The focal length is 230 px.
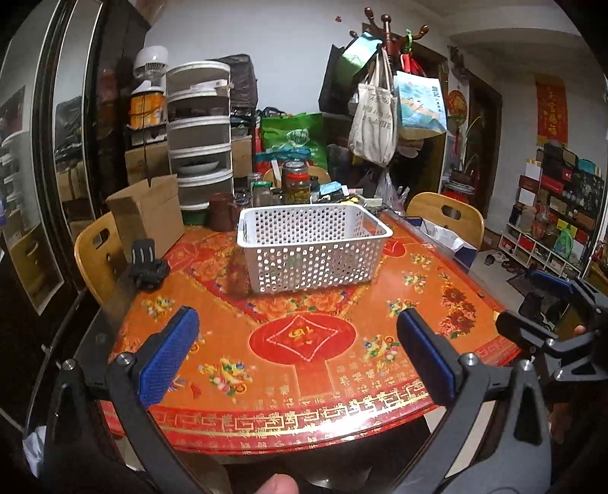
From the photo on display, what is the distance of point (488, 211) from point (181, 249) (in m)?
3.56

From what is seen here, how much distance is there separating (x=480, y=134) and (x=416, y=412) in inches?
110.24

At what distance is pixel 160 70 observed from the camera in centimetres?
91.6

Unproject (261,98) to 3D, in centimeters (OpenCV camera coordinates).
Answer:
(-24.4, -94.6, 135.8)

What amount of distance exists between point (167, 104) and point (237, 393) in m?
0.83

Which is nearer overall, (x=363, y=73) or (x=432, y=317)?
(x=432, y=317)

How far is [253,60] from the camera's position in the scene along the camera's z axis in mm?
1232

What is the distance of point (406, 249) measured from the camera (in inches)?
25.13

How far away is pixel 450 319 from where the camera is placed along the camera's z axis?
37.9 centimetres

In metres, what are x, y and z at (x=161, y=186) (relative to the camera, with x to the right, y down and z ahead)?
(-0.374, -0.147, 0.553)

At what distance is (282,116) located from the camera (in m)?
1.23

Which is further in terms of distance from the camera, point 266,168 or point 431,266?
point 266,168

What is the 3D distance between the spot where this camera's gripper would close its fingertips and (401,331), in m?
0.06

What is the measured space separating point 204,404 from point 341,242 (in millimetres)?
347

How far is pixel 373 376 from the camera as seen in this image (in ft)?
0.96

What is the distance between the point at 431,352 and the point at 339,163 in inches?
56.51

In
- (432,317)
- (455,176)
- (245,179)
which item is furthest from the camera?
(455,176)

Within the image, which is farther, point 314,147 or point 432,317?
point 314,147

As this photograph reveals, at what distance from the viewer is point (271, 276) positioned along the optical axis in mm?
430

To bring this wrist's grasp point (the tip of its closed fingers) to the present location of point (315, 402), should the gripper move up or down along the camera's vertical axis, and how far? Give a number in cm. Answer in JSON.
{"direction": "down", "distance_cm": 18.4}

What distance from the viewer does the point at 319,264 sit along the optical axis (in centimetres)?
43.1

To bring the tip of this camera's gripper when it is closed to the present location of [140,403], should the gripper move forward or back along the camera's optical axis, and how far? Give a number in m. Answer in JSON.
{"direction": "back", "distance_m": 0.085}

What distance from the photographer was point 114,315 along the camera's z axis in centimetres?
36.0

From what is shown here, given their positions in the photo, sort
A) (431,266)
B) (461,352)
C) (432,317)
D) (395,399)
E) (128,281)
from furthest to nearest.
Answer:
(431,266) > (128,281) > (432,317) > (461,352) > (395,399)

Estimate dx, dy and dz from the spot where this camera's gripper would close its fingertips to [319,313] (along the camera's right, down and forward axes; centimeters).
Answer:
(4.0, 10.2, 29.0)

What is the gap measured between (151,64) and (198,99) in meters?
0.74

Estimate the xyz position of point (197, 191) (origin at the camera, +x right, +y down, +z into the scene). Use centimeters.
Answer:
(-34.5, -16.5, 73.7)
